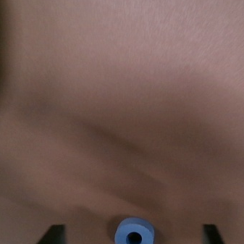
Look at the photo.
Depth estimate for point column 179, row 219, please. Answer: 17.6 centimeters
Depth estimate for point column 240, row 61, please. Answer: 15.0 centimeters
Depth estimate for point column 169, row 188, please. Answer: 17.3 centimeters
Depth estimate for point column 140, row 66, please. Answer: 15.9 centimeters
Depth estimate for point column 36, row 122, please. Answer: 17.6 centimeters
